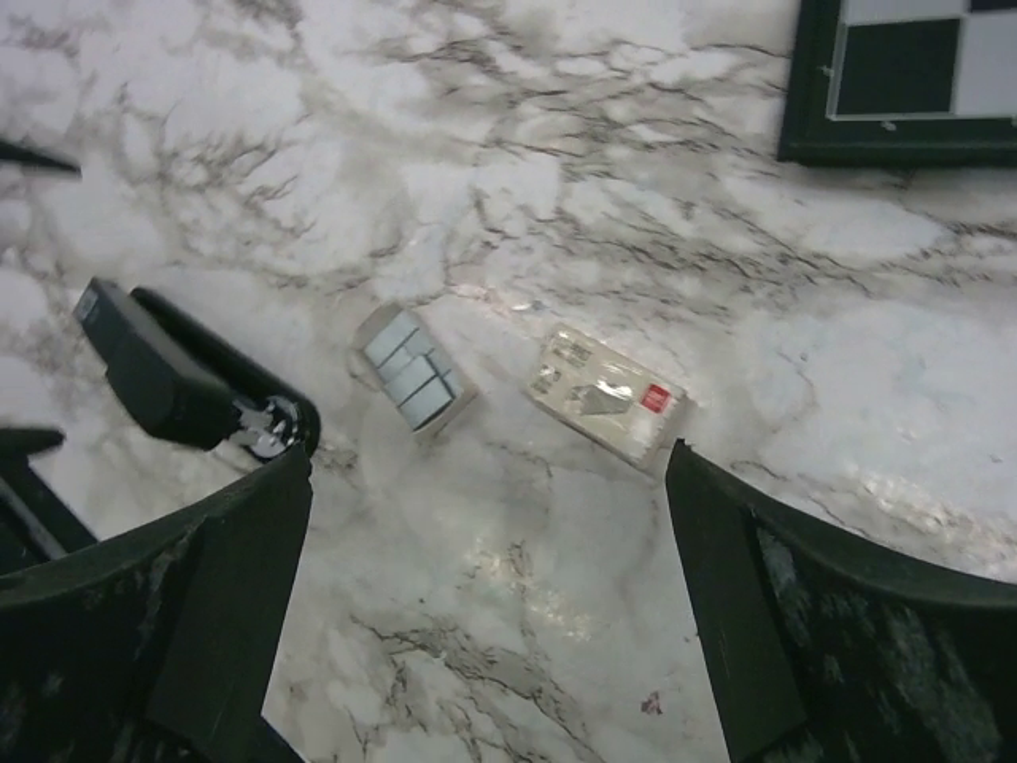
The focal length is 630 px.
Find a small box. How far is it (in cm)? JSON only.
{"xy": [583, 382], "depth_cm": 22.9}
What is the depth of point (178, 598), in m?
0.091
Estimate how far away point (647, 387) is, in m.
0.220
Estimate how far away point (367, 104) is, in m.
0.314
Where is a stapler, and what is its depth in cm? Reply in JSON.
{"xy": [193, 390], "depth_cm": 23.5}
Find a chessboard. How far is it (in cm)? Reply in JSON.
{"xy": [898, 80], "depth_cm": 20.5}
